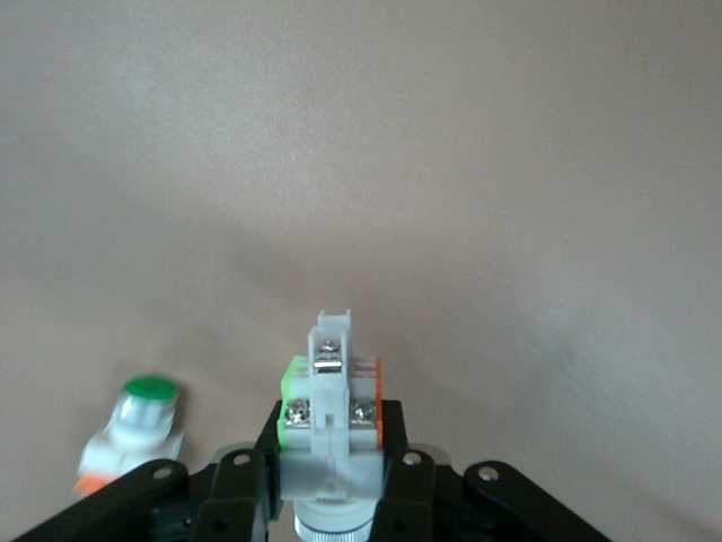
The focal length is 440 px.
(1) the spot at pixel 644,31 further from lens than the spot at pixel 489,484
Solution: Yes.
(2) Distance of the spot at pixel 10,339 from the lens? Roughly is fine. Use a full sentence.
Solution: Looking through the camera, the spot at pixel 10,339 is about 22 centimetres away.
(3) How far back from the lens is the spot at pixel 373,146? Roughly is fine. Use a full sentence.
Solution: Along the camera's viewing axis, the spot at pixel 373,146 is 21 centimetres out.
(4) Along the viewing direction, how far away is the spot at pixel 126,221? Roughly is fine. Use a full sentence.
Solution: From the lens, the spot at pixel 126,221 is about 22 centimetres away.
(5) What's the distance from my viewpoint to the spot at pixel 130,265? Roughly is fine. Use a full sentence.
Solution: The estimated depth of the spot at pixel 130,265 from the camera is 22 centimetres.
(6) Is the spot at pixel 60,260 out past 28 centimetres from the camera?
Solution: No.
